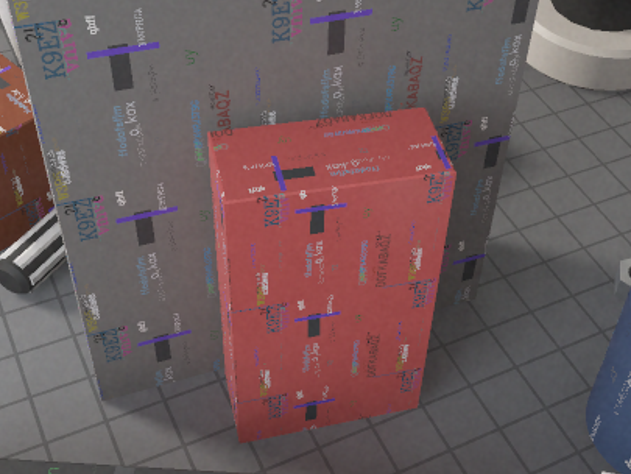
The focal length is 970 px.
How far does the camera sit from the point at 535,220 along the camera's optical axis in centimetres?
57.5

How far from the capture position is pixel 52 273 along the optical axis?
1.768 feet

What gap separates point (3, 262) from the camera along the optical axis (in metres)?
0.514

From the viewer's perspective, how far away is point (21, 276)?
1.682ft

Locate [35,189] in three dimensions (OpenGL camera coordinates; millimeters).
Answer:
(-149, 26, -542)

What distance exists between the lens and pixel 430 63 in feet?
1.307

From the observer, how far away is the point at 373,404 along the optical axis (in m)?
0.469

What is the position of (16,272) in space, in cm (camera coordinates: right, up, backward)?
(-15.0, -1.8, -51.2)

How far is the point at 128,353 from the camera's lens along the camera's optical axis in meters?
0.463

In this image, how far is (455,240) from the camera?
48.7 cm

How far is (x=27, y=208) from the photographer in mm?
545
